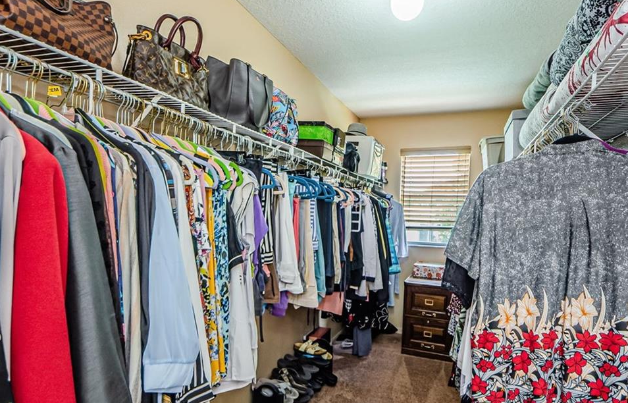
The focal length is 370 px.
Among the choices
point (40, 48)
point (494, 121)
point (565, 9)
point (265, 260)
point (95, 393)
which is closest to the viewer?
point (95, 393)

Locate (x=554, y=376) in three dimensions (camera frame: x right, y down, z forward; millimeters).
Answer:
(697, 512, 1056)

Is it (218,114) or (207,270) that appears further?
(218,114)

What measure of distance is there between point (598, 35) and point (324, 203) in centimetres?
136

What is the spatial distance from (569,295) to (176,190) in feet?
3.78

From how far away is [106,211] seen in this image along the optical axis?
79 cm

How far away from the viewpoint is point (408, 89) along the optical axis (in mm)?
3474

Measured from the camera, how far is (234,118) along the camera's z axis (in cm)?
168

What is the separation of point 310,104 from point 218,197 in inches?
85.0

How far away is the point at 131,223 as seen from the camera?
2.86 feet

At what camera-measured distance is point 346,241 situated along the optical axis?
7.46 ft

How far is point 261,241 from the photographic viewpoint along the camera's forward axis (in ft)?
4.74

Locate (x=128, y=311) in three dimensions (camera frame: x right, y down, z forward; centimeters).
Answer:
(-42, 25, 83)

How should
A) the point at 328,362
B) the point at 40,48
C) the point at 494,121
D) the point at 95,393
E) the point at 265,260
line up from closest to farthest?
1. the point at 95,393
2. the point at 40,48
3. the point at 265,260
4. the point at 328,362
5. the point at 494,121

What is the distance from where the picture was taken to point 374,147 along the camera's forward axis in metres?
3.38

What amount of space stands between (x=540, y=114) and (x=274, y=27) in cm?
168

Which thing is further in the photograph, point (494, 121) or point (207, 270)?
point (494, 121)

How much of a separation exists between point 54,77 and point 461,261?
137 cm

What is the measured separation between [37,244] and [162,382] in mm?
402

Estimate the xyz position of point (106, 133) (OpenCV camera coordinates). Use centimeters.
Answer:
(-53, -17, 97)

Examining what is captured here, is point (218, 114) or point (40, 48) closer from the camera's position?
point (40, 48)

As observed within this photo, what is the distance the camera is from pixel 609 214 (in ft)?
3.51

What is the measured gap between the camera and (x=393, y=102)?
3.85 meters
